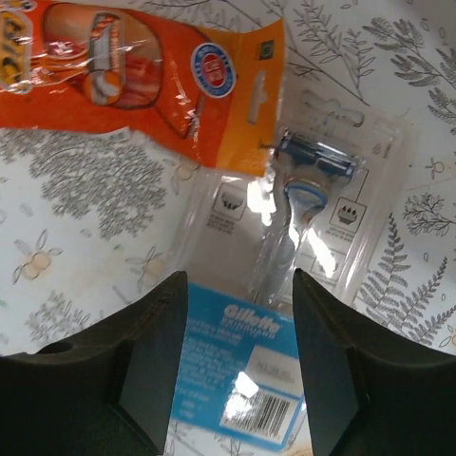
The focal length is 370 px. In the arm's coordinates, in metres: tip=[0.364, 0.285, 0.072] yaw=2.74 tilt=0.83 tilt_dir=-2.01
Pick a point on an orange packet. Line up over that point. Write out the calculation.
Orange packet: pixel (27, 64)
Where the gripper would land: (236, 263)
Error right in the picture ≈ -0.092 m
Error up in the picture ≈ 0.090 m
Picture right, in the arm's axes = (cos(yaw), sin(yaw)) = (cos(2.74), sin(2.74)) = (-0.920, 0.391)
Picture up, in the arm's axes = (-sin(yaw), cos(yaw)) = (-0.391, -0.920)
Move = error right × picture right + error up × picture up = -0.092 × (-0.920, 0.391) + 0.090 × (-0.391, -0.920) = (0.049, -0.119) m
Target = tip + move = (0.364, 0.285) + (0.049, -0.119) = (0.413, 0.166) m
Length of the move = √(0.049² + (-0.119)²) = 0.129 m
Lined up before moving (within 0.02 m)? 0.129 ≥ 0.02, so no
